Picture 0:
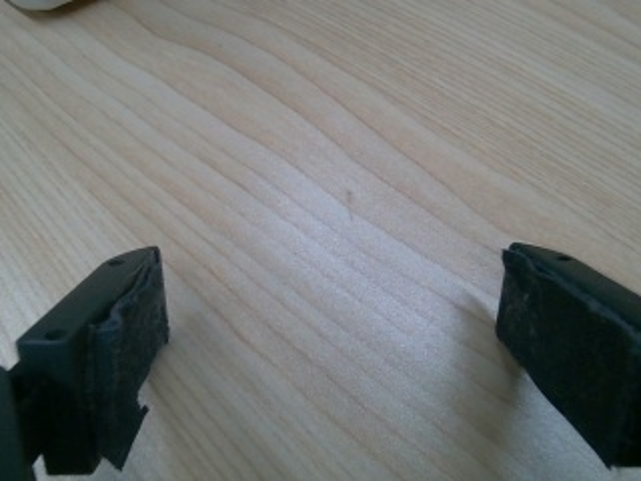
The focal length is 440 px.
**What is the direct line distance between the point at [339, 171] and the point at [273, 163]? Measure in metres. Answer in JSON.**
{"value_m": 0.019}

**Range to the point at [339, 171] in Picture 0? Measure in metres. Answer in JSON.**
{"value_m": 0.125}

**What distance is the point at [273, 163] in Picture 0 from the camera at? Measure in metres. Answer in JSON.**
{"value_m": 0.125}

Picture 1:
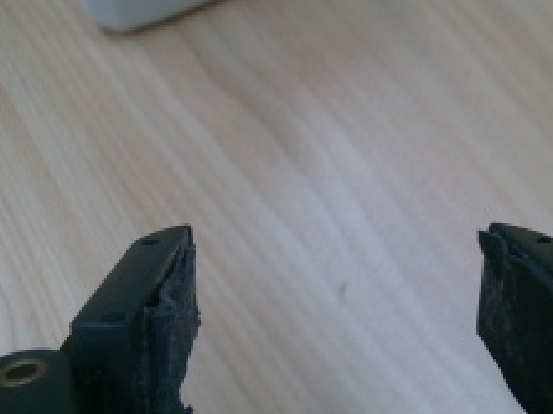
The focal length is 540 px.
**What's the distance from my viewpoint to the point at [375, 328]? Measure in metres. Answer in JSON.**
{"value_m": 0.182}

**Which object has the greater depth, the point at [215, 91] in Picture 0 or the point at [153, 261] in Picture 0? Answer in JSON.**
{"value": "point at [215, 91] in Picture 0"}

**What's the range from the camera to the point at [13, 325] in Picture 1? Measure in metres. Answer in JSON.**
{"value_m": 0.168}

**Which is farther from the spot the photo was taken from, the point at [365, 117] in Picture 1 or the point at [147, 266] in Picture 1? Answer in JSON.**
{"value": "point at [365, 117] in Picture 1"}

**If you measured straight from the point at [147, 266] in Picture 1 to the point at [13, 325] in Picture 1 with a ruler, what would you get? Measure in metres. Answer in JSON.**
{"value_m": 0.105}

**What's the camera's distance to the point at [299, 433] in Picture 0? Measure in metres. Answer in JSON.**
{"value_m": 0.091}

